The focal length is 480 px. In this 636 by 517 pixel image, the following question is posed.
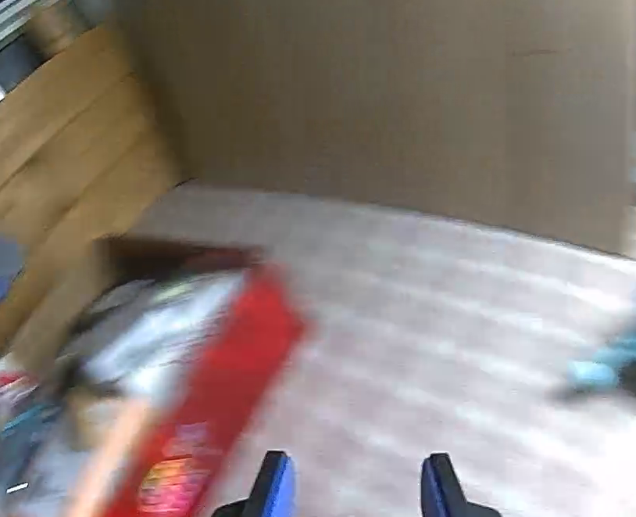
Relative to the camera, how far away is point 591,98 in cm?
27.8

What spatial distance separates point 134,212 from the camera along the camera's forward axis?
0.658m

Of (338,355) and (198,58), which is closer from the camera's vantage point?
(338,355)

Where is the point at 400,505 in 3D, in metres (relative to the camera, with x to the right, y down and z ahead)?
(0.049, 0.147, 0.258)

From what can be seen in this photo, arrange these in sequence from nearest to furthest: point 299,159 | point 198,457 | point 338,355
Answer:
point 198,457, point 338,355, point 299,159

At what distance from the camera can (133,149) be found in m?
0.644

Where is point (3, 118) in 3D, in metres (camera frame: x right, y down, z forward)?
(-0.393, -0.191, 0.493)

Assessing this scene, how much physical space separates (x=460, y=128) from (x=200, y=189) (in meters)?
0.403

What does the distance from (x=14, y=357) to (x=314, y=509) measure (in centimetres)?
32.4

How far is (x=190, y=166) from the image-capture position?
0.656m

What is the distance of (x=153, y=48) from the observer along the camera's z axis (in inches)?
21.89

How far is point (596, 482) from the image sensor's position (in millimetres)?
219

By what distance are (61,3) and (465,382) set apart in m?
0.691

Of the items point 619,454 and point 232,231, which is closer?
point 619,454

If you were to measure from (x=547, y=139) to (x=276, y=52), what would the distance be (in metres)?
0.264

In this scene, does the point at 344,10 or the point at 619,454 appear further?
the point at 344,10

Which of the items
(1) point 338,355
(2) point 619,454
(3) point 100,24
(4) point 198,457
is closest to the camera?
(2) point 619,454

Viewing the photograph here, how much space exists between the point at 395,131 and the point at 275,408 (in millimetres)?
251

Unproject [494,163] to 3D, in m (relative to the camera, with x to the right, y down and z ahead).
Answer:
(0.138, -0.079, 0.360)

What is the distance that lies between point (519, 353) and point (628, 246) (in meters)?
0.126

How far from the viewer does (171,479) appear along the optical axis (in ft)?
0.874

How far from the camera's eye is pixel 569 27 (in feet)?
0.857

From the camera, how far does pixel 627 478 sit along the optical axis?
21.2 centimetres
